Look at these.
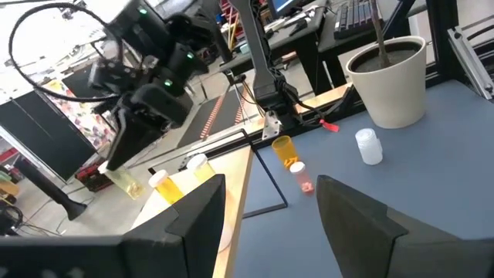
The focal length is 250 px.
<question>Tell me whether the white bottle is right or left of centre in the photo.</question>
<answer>right</answer>
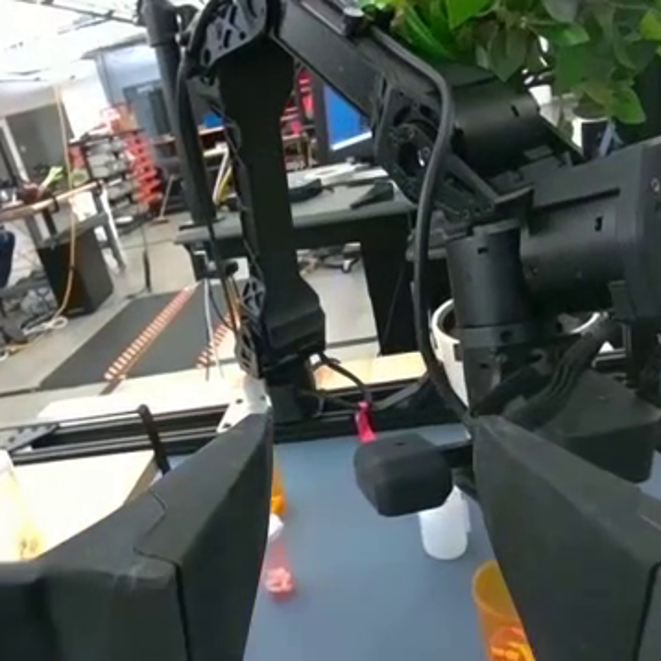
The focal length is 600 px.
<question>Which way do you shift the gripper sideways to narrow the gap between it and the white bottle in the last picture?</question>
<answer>right</answer>
